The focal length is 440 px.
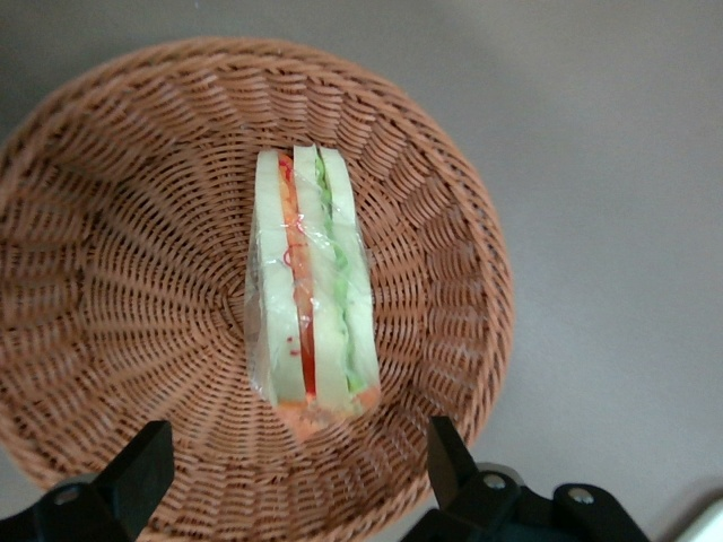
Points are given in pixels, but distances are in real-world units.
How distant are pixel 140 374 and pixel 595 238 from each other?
0.317 metres

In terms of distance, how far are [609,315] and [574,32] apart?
19.4 centimetres

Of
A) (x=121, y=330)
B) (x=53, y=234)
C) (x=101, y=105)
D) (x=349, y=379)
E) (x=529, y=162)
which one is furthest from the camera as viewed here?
(x=529, y=162)

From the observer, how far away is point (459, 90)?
28.0 cm

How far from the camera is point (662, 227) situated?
1.016ft

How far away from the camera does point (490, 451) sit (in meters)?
0.324

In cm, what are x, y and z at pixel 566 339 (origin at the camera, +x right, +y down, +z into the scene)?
(14.6, 4.5, 31.6)

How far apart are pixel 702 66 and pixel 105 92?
0.365m

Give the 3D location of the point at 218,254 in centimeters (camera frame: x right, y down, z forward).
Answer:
(-8.9, -1.4, 26.8)

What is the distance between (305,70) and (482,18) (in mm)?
135

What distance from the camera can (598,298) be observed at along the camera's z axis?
1.027 ft

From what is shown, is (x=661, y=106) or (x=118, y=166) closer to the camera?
(x=118, y=166)

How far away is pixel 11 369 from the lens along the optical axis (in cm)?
23.7

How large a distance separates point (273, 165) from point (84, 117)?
3.74 inches

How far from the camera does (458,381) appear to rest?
10.36 inches

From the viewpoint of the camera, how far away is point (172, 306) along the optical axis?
269mm

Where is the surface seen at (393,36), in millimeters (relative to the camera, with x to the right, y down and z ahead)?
(18, -149, 271)

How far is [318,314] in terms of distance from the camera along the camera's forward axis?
19.1cm

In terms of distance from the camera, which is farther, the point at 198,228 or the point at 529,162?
the point at 529,162

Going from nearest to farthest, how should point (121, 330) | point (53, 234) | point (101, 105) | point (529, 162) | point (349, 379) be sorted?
1. point (349, 379)
2. point (101, 105)
3. point (53, 234)
4. point (121, 330)
5. point (529, 162)

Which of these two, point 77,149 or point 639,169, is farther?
point 639,169

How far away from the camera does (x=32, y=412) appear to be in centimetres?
24.2

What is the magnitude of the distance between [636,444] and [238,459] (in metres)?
0.298
